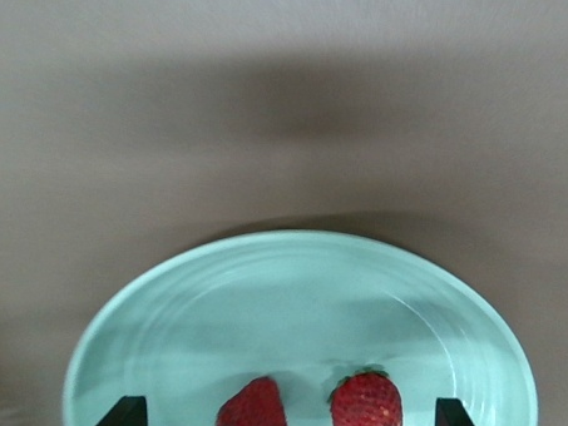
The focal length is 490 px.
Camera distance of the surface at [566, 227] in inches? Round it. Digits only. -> 7
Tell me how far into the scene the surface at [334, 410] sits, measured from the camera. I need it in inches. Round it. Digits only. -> 8
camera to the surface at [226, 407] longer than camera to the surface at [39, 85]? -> yes
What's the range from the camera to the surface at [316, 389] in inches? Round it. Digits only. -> 9
